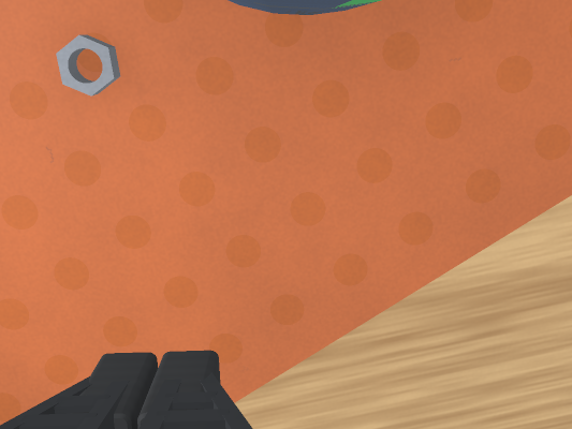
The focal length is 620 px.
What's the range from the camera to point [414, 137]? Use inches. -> approximately 4.9 inches
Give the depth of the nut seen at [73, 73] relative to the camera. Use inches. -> approximately 4.6 inches
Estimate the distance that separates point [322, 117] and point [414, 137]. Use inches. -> approximately 0.8 inches
